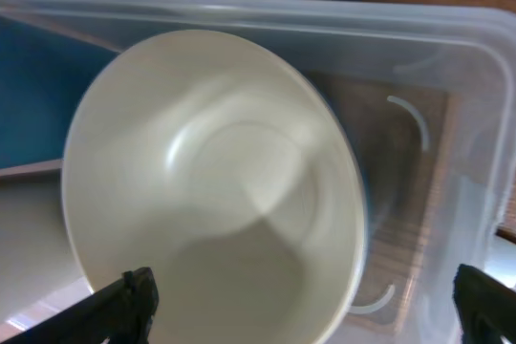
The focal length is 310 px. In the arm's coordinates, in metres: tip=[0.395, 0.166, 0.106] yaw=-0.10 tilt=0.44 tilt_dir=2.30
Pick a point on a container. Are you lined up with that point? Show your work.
Container: pixel (433, 228)
Spot straight below the gripper: (357, 201)
Error right in the image ~ 0.048 m
Error up in the image ~ -0.013 m
Image right, in the arm's axes = (cos(yaw), sin(yaw)) = (cos(-0.10), sin(-0.10)) = (0.995, -0.100)
Image up, in the arm's axes = (-sin(yaw), cos(yaw)) = (0.100, 0.995)
Move = error right * image right + error up * image up = 0.048 * (0.995, -0.100) + (-0.013) * (0.100, 0.995) = (0.046, -0.018) m
Goal = tip + move = (0.395, 0.166) + (0.046, -0.018) = (0.441, 0.148) m
Length of the move = sqrt(0.046**2 + (-0.018)**2) = 0.049 m
Lined up (within 0.02 m)? 0.049 >= 0.02, so no
